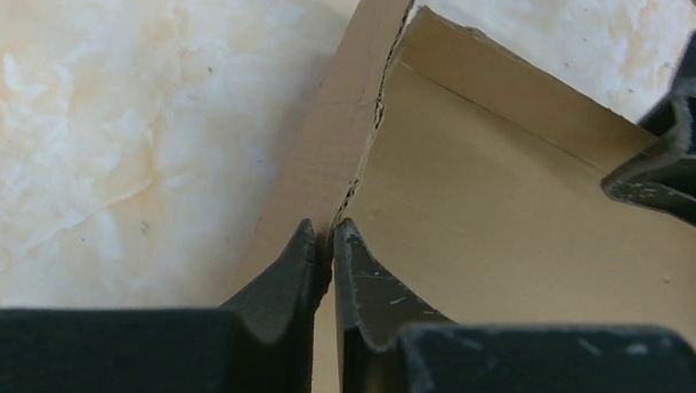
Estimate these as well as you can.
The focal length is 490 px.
Report the depth value at the surface at (139, 273).
a) 24.3 centimeters
b) 11.8 centimeters
a
Along the viewing direction, how far away is the surface at (573, 262)?
a) 27.3 centimeters
b) 15.0 centimeters
a
Please tell me the depth of the surface at (171, 51) as seen from the camera.
a) 24.8 centimeters
b) 58.6 centimeters
c) 38.1 centimeters
d) 16.1 centimeters
a
